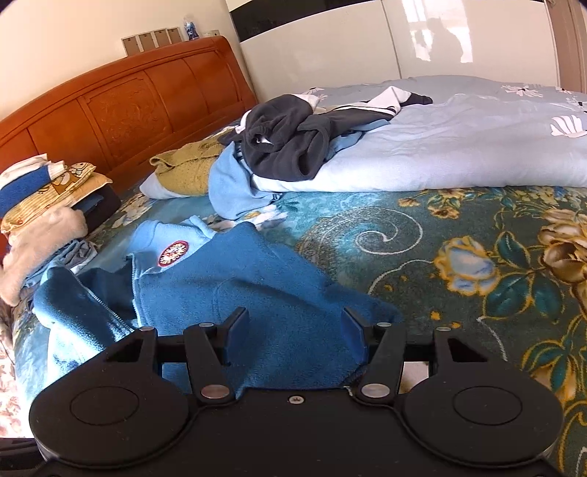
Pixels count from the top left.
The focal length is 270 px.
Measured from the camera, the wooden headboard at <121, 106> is 36 inches away.
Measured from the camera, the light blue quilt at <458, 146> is 13 inches away.
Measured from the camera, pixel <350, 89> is 45 inches away.
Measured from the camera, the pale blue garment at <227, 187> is 20 inches away.
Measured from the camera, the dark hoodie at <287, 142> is 18 inches away.
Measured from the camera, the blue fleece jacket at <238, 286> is 11 inches away.
